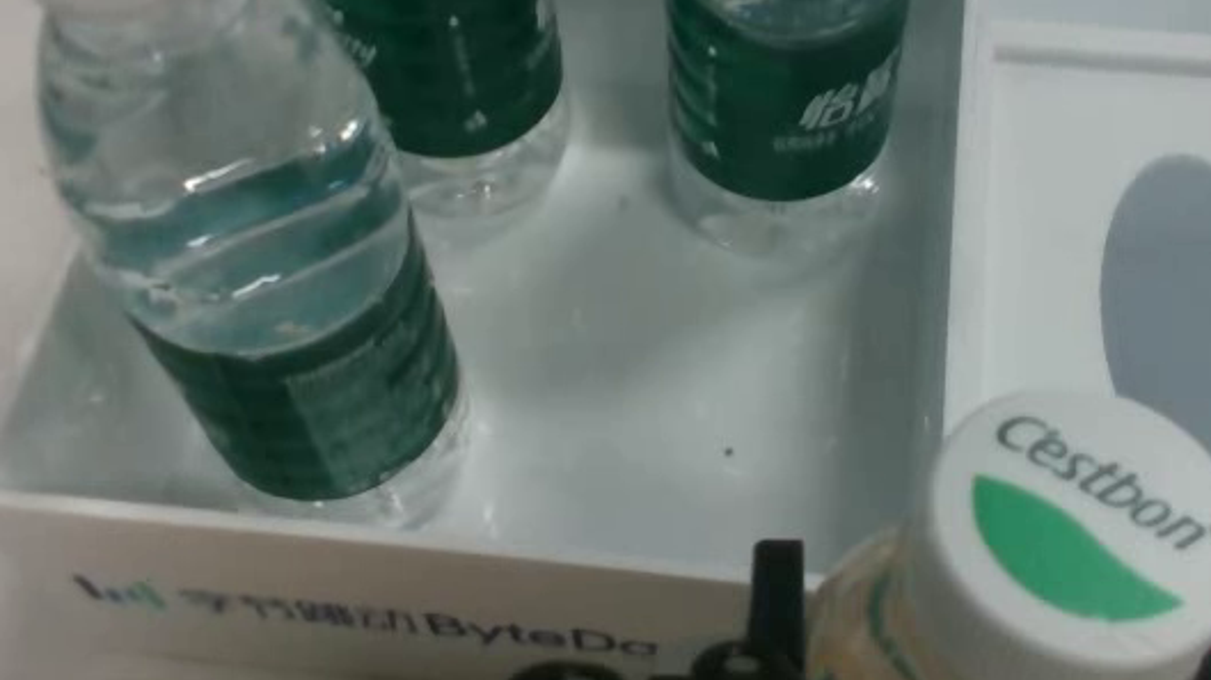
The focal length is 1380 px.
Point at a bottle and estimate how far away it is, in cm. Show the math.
Position in the image: (216, 138)
Endpoints: (77, 225), (372, 107)
Span in the image = sqrt((372 - 77)^2 + (225 - 107)^2) = 318 px
Actual span: about 5.5 cm
Distance from the camera = focal length * actual span / span in the image = 1380 * 5.5 / 318 = 23.9 cm
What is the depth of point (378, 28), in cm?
33.7
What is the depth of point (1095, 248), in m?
0.311
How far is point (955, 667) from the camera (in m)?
0.140
